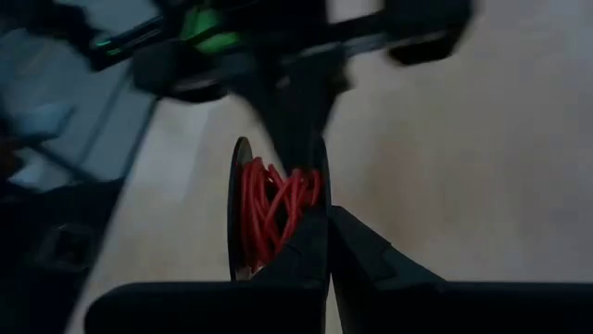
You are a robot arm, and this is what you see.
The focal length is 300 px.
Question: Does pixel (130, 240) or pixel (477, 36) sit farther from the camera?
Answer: Pixel (130, 240)

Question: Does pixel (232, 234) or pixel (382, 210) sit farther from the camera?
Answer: Pixel (382, 210)

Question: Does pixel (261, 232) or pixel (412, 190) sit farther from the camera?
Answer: Pixel (412, 190)

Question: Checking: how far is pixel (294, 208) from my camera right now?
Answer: 111 mm

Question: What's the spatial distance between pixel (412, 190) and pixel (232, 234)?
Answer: 166 mm

